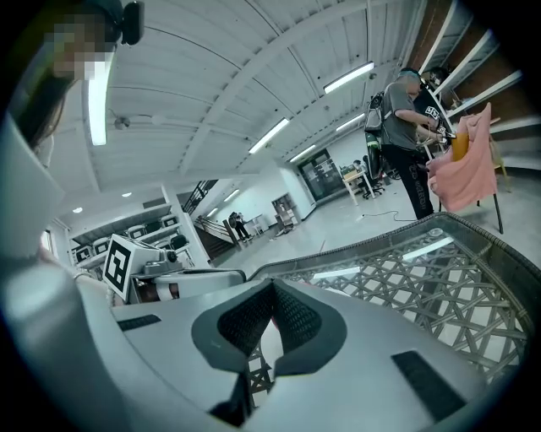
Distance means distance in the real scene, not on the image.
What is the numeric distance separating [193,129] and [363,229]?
3576 mm

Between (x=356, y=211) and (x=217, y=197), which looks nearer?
(x=356, y=211)

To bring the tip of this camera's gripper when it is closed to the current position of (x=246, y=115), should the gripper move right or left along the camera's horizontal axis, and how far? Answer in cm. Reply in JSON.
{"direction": "left", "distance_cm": 56.6}

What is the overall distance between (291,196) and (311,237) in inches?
88.92

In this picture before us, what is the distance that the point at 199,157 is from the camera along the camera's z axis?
9.379 feet

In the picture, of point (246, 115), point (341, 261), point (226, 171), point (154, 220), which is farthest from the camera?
point (226, 171)

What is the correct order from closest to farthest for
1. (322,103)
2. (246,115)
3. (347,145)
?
(246,115)
(322,103)
(347,145)

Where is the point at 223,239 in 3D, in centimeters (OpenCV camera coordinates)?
(-215.3, 99.7, 534.1)

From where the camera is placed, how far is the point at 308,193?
534.8cm

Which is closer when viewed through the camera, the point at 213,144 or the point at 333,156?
the point at 213,144

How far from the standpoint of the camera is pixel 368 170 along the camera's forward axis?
10.573ft

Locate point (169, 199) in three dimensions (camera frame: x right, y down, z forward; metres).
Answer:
(-2.361, -0.392, 2.439)

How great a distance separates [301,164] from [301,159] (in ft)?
0.72

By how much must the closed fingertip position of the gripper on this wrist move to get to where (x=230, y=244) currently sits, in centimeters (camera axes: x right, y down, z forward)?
(-182.2, 114.9, 518.5)

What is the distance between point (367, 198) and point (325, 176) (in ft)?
6.93

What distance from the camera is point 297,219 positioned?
4.75 meters

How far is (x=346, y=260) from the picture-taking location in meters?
0.29

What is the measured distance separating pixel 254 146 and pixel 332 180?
140.07 inches

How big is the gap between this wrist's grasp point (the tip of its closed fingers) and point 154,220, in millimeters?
2703

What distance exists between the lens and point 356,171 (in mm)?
3022

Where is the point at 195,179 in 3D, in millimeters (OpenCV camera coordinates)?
(-2195, -1068, 3239)

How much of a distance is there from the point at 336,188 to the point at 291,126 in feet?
10.05

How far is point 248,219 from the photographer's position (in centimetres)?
513.0

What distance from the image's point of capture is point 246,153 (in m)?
3.92

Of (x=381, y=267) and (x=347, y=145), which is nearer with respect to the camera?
(x=381, y=267)

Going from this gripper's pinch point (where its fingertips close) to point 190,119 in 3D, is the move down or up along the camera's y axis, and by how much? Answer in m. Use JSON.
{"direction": "up", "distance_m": 1.807}

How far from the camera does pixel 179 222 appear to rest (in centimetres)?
218.0
